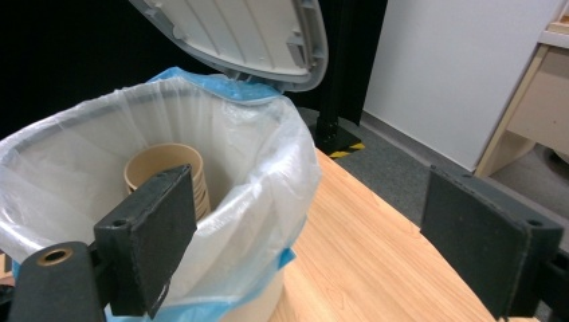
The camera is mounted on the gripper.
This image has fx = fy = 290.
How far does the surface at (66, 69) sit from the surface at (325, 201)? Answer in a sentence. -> My estimate is 73.1 centimetres.
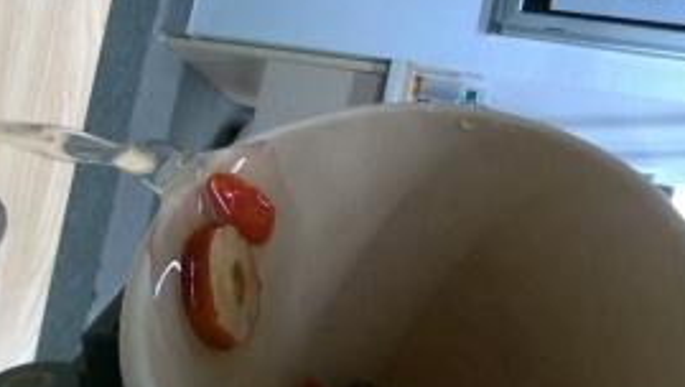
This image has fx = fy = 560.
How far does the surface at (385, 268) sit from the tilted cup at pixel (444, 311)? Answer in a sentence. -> My estimate is 2.0 centimetres.
